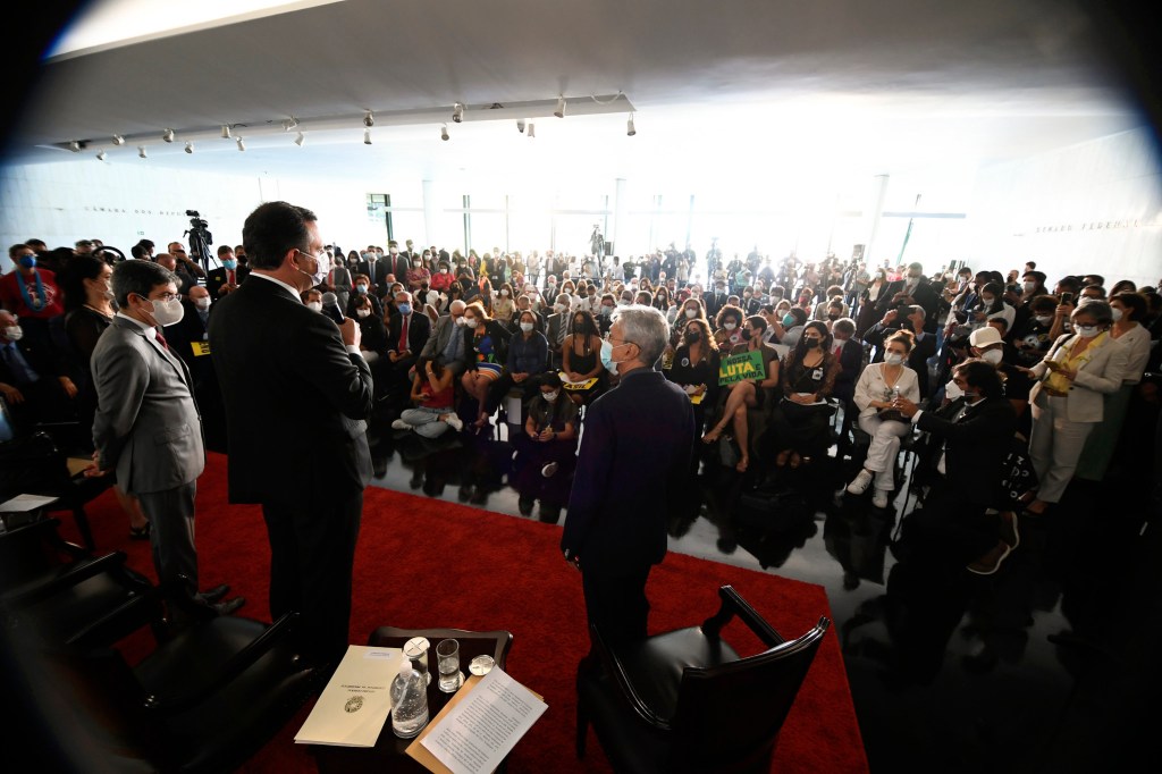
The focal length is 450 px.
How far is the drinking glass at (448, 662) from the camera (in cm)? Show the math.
Opposite edges: (448, 638), (452, 693)
Actual span ≈ 17.9 cm
Span in the image = √((452 - 448)² + (693 - 638)²) = 55 px
Depth = focal length × actual span / span in the image = 450 × 17.9 / 55 = 146.5 cm
